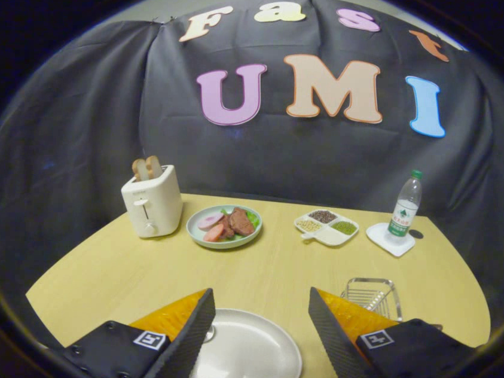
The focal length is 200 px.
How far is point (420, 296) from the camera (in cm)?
27.6
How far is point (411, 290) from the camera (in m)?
0.294
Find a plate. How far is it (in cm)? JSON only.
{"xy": [219, 245], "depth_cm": 42.9}
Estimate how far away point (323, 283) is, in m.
0.348
